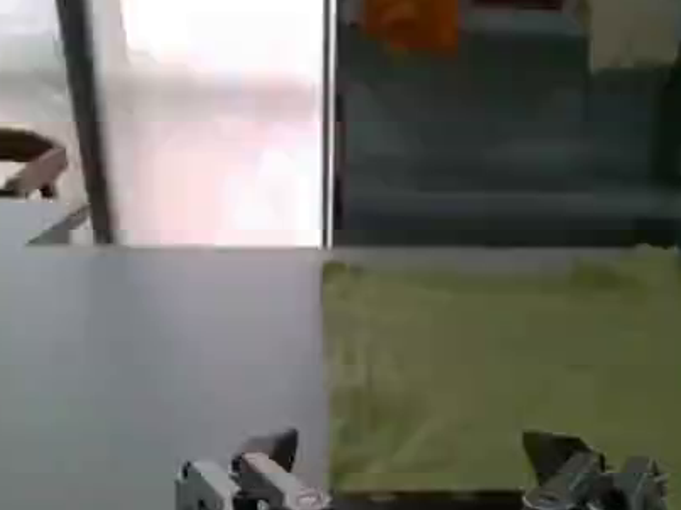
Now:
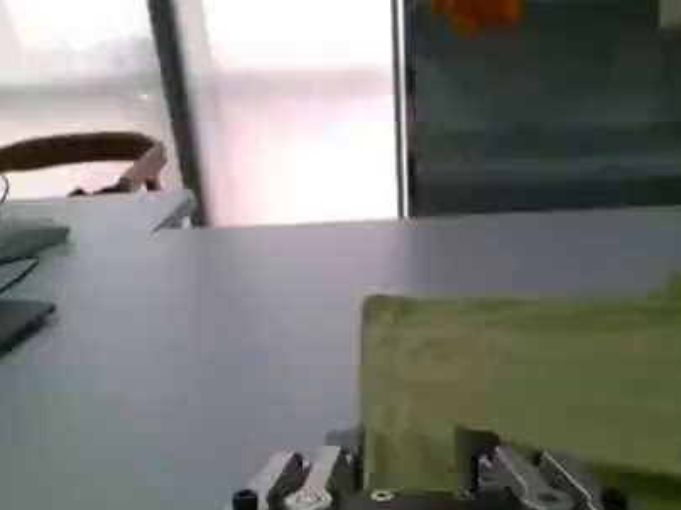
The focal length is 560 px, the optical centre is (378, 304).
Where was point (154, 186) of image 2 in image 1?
[51, 193]
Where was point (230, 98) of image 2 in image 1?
[146, 103]
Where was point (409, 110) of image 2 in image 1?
[338, 131]
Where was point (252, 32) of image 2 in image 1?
[173, 35]
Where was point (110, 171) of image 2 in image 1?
out of view
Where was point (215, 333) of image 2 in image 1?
[77, 385]
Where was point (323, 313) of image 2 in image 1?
[221, 361]
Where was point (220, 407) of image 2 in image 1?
[63, 498]
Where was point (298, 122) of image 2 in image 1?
[219, 134]
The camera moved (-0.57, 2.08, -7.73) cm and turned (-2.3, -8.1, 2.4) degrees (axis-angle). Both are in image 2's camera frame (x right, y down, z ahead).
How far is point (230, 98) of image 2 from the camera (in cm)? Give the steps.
Same point in image 1: (146, 103)
Lens distortion: small
Corrected for the turn = (146, 103) rotated by (2.3, 8.1, -2.4) degrees = (223, 96)
Parallax in x = 223 - 230 = -7 px, too small to triangulate
Estimated depth: about 174.7 cm
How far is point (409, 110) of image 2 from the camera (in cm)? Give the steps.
Same point in image 1: (338, 131)
Lens distortion: small
Corrected for the turn = (338, 131) rotated by (2.3, 8.1, -2.4) degrees = (409, 106)
Parallax in y = 106 - 110 = -4 px, too small to triangulate
Estimated depth: about 108.7 cm
